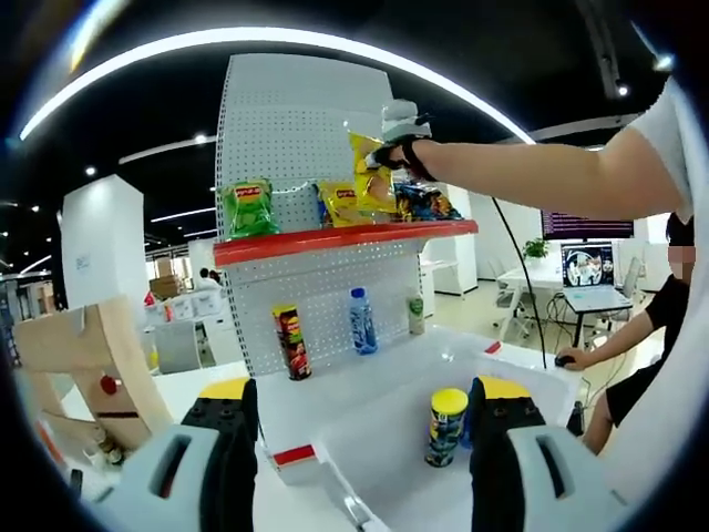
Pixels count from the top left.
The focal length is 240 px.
[request] camera to point (175,269) distance pls
(Unit: feet)
[reply] Seen from the camera, point (175,269) lies at a depth of 14.7 ft.
[request] Give me the depth of point (206,329). (Unit: feet)
[reply] In camera coordinates, point (206,329) has a depth of 6.8 ft.
[request] Please tell me whether point (188,157) or point (309,102) is farther from the camera.
[reply] Between point (188,157) and point (309,102), the more distant from the lens is point (188,157).
[request] How far into the scene is point (491,100), counting from the camera? (Unit: feet)
[reply] The camera sees point (491,100) at a depth of 7.1 ft.
[request] I'm wondering how far point (197,246) is from point (175,269). (Unit: feet)
[reply] The distance from point (175,269) to point (197,246) is 3.0 ft.
[request] Say the depth of point (197,246). (Unit: feet)
[reply] The camera sees point (197,246) at a depth of 15.0 ft.
[request] Calculate the distance from point (491,100) to point (206,329). (Unit: feet)
[reply] The vector from point (491,100) to point (206,329) has a length of 14.8 ft.
